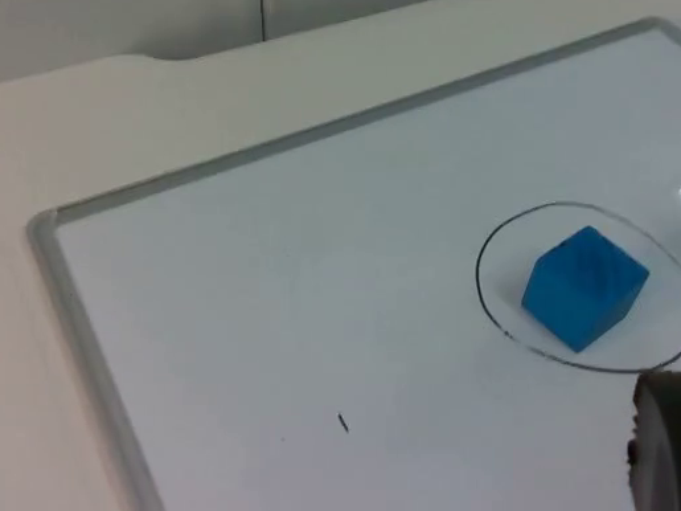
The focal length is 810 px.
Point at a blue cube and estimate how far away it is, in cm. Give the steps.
Location: (583, 286)
Endpoints: (548, 327), (615, 246)
Size in pixels = √((615 − 548)² + (327 − 246)²) = 105 px
True size ≈ 6.6 cm
Depth = focal length × true size ÷ size in pixels = 810 × 6.6 ÷ 105 = 50.9 cm
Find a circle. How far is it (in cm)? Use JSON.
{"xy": [663, 322], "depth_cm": 52.2}
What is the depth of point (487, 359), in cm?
49.7
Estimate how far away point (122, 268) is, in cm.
53.3
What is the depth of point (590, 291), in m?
0.47
